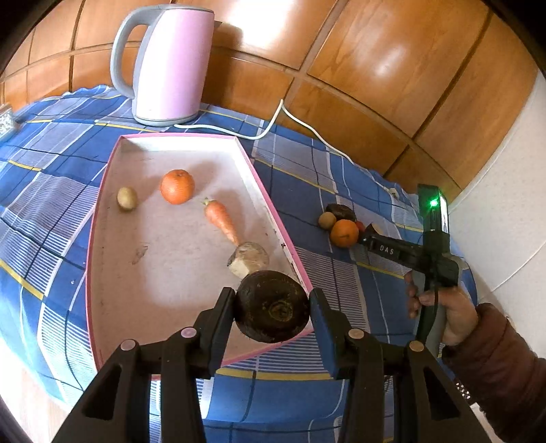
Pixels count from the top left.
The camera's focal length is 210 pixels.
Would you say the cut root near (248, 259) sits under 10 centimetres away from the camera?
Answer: No
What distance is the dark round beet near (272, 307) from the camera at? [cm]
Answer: Roughly 10.2 centimetres
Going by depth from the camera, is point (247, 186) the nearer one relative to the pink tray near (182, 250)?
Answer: No
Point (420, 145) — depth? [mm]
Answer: Roughly 478 millimetres
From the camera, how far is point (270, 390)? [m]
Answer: Roughly 0.143 metres
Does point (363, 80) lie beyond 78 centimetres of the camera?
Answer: No
